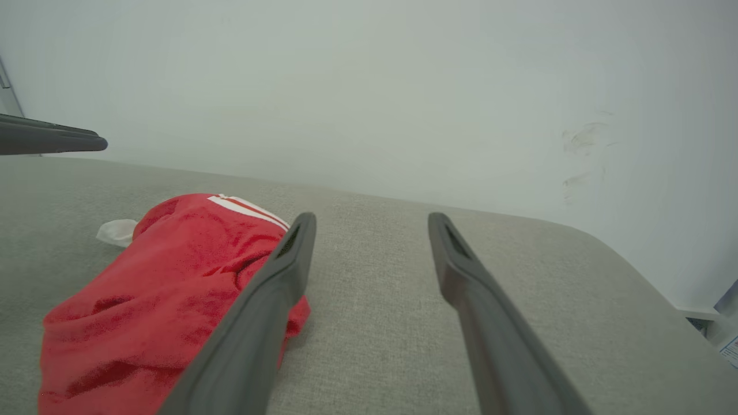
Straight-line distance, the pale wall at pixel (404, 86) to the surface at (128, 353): 55.3 cm.
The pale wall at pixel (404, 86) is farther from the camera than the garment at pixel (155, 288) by 37.3 cm.
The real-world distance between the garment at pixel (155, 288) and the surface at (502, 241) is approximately 37.3 cm.
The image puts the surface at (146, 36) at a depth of 57.2 cm.
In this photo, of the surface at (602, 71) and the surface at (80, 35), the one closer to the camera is the surface at (602, 71).
